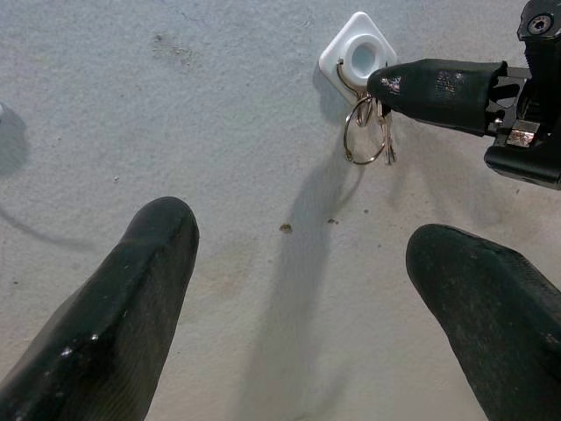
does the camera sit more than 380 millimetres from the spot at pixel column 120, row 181 No
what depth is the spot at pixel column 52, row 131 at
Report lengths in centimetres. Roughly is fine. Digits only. 17
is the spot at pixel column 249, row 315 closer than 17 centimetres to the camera No
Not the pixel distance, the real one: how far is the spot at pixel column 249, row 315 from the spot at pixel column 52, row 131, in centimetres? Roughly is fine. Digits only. 16
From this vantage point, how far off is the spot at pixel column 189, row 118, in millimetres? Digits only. 193
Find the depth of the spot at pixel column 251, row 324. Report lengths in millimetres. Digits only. 252
